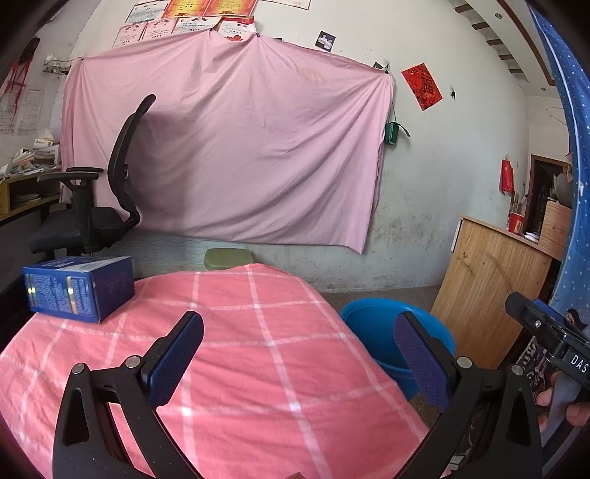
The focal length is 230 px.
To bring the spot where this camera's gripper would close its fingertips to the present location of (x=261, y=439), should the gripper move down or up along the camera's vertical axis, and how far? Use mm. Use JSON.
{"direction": "down", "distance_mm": 125}

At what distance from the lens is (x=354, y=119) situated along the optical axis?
103.5cm

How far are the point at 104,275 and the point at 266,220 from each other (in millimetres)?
907

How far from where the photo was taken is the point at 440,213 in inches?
57.72

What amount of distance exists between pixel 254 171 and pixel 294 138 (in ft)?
0.841

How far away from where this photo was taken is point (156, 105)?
2.487 feet

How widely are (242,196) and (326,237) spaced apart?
51.3cm

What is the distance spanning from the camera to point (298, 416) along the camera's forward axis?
16.5 centimetres

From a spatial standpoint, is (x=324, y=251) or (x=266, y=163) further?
(x=324, y=251)

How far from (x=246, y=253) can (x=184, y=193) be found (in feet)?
1.370

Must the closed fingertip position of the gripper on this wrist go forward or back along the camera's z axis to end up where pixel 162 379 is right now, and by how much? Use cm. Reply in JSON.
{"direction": "back", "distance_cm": 6.9}

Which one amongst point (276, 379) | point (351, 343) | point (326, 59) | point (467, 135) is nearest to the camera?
point (276, 379)

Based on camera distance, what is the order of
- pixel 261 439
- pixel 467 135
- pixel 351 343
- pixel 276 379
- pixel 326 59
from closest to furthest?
pixel 261 439 < pixel 276 379 < pixel 351 343 < pixel 326 59 < pixel 467 135

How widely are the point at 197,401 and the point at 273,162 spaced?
1.026 metres

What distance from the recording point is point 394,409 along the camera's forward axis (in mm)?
174

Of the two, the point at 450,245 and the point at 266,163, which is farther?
the point at 450,245

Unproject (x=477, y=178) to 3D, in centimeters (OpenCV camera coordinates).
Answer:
(163.9, -63.6, 148.3)

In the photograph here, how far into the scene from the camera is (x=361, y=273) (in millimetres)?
1443

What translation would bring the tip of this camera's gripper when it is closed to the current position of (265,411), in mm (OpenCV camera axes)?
(-28, 114, 36)

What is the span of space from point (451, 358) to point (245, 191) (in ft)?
3.483

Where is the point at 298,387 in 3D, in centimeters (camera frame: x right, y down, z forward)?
(0.2, 14.2, 19.9)

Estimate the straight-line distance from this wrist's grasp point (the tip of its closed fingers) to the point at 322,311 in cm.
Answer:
23.6

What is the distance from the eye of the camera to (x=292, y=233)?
1.183 meters

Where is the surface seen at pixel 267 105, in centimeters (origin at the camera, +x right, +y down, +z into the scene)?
(-13.7, -69.0, 92.7)

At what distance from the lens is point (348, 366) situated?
0.238 metres

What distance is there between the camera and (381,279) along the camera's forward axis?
1.511 m

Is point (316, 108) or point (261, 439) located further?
point (316, 108)
